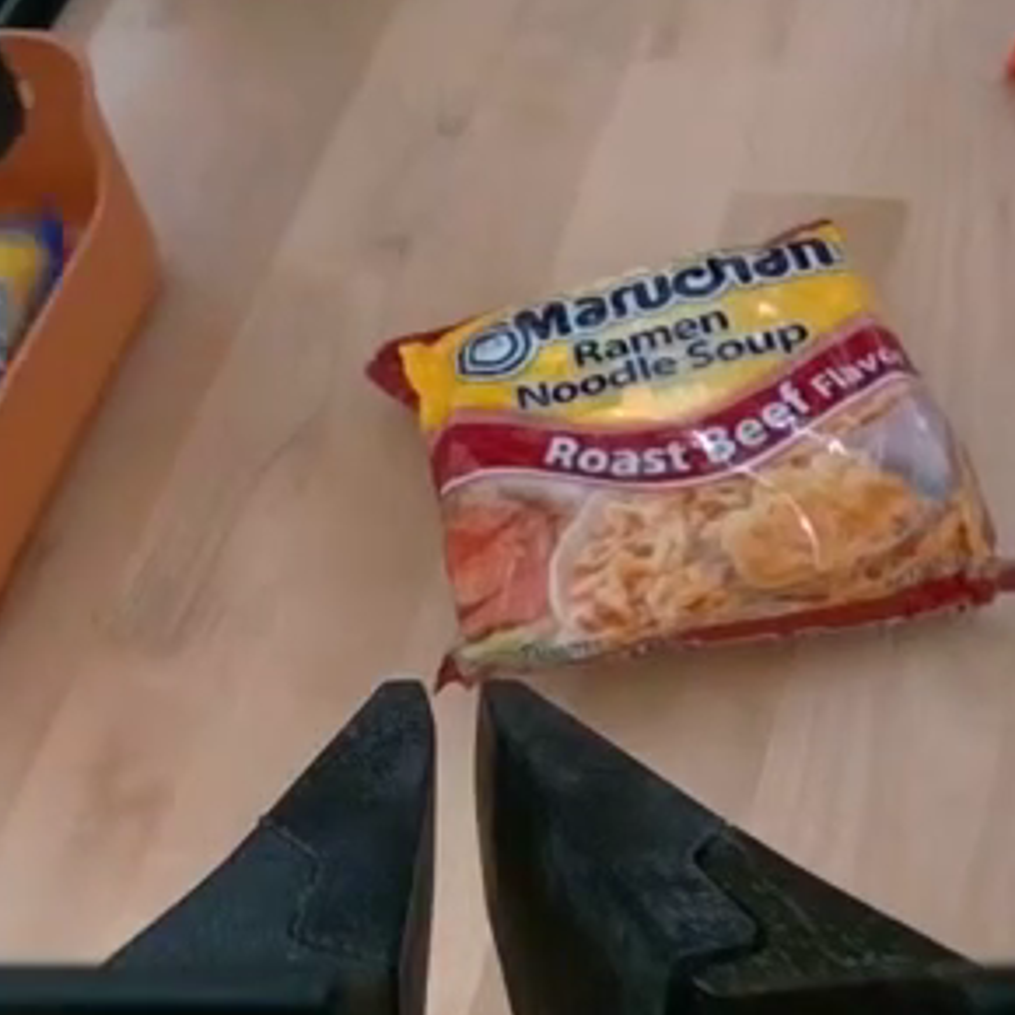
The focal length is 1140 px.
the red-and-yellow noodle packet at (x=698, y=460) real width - 0.112 metres
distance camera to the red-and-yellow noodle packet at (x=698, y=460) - 0.258 metres
